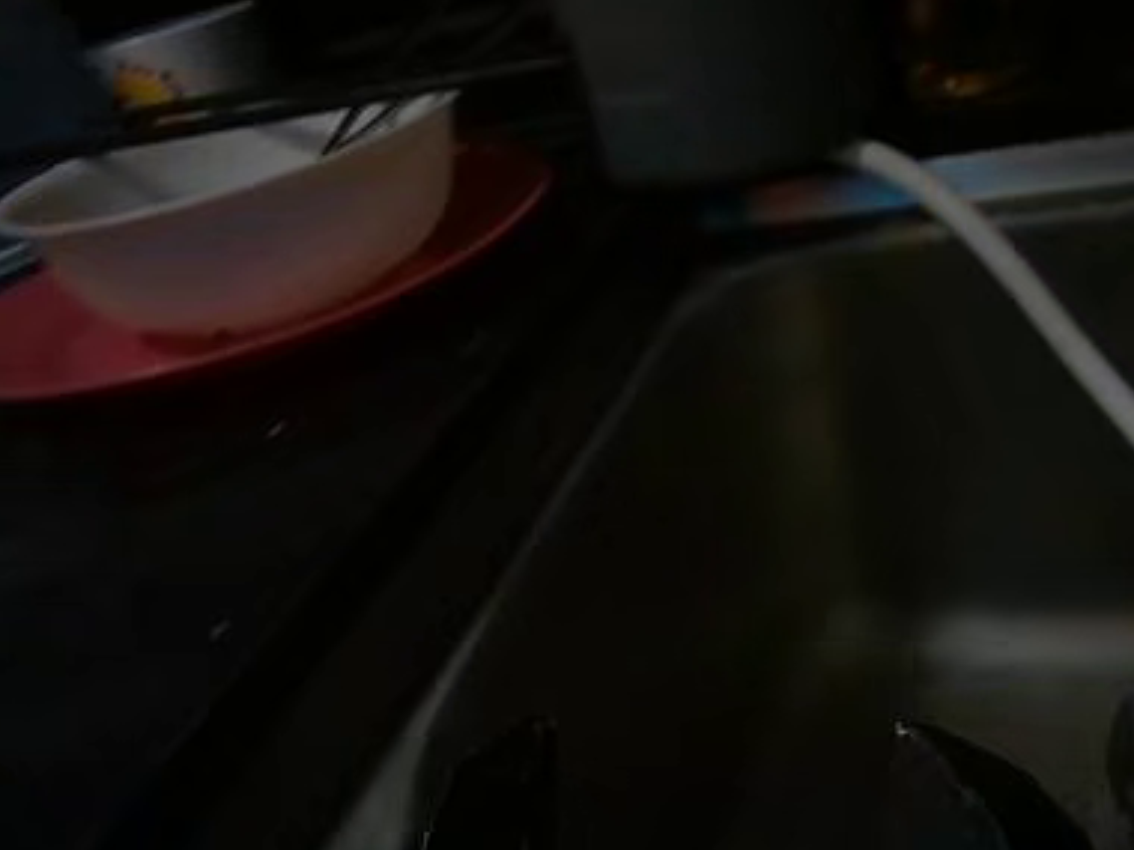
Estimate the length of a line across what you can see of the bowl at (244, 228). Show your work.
Actual size ~ 12.5 cm
Endpoints: (44, 264), (444, 194)
Size in the image = sqrt((444 - 44)**2 + (264 - 194)**2) = 406 px
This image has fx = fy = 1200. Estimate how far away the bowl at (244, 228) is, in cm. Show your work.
Distance = focal length * actual size / size in the image = 1200 * 12.5 / 406 = 36.9 cm
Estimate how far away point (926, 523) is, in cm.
48.7
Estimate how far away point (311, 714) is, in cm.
24.0
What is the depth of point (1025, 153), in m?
0.440
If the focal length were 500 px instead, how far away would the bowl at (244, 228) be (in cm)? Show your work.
Distance = focal length * actual size / size in the image = 500 * 12.5 / 406 = 15.4 cm
